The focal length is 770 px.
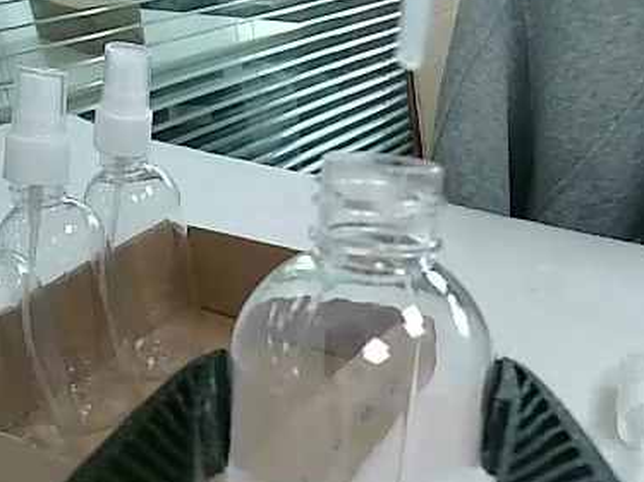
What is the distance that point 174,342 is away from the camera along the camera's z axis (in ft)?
1.272

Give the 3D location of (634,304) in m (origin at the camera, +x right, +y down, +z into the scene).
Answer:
(0.170, 0.034, 0.411)

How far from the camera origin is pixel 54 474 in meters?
0.252

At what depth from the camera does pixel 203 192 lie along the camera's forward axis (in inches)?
23.82

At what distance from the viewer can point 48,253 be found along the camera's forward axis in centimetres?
29.5

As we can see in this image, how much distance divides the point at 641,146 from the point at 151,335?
29.8cm

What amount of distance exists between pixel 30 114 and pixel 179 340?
150mm

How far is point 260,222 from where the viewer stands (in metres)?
0.548

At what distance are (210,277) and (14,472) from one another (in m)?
0.148

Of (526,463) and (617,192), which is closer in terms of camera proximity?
(526,463)

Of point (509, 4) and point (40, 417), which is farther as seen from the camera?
point (509, 4)

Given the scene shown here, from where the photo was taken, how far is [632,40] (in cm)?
43.5

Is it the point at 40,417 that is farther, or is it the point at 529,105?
the point at 529,105

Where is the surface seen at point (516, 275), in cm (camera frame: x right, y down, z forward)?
(11.6, 2.0, 45.7)

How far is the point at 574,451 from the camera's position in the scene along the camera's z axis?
10.8 centimetres

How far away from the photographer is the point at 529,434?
0.114 m

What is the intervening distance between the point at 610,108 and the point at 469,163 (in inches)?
4.22
